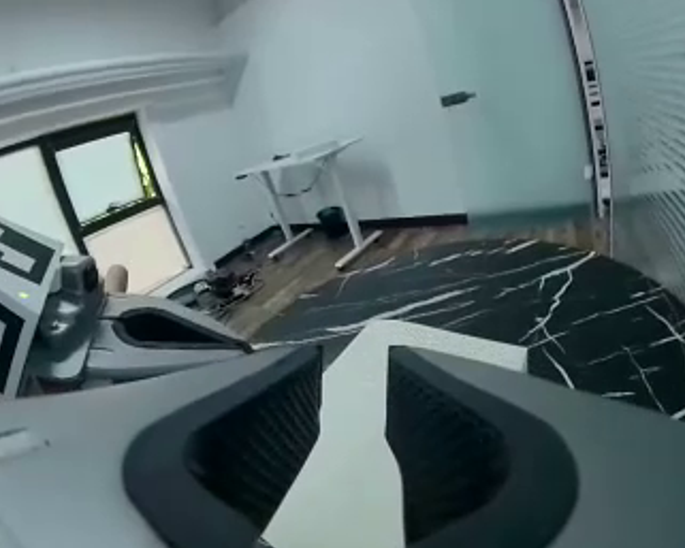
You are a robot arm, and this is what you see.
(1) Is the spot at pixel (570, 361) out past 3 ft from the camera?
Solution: nope
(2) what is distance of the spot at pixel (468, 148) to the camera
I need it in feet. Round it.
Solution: 6 ft
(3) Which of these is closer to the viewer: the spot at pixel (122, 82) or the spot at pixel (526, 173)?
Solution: the spot at pixel (526, 173)
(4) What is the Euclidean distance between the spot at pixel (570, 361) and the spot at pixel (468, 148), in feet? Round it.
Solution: 6 ft
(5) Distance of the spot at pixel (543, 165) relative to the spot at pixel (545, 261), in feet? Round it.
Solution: 5 ft
